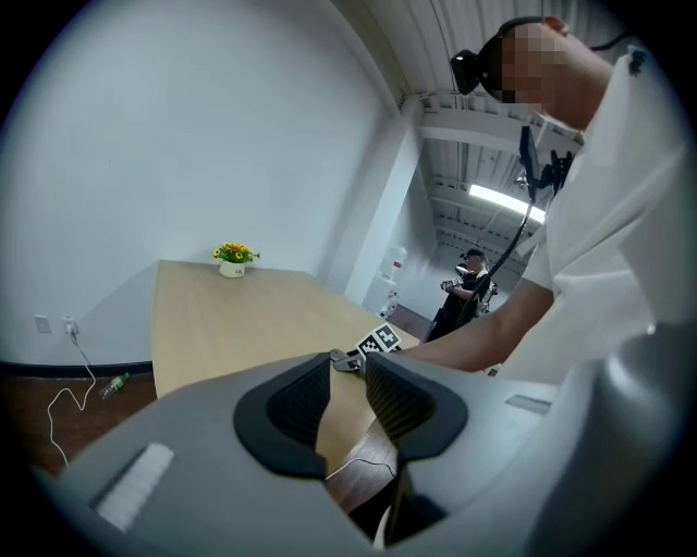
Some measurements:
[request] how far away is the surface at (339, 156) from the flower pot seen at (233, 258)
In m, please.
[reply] 1.046 m
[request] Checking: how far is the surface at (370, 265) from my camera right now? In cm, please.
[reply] 169.4 cm
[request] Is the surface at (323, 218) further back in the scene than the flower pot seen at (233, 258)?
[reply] yes
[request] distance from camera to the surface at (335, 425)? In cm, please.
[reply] 27.7 cm
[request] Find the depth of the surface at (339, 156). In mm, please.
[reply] 1092 mm
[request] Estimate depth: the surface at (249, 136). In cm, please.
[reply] 60.4 cm
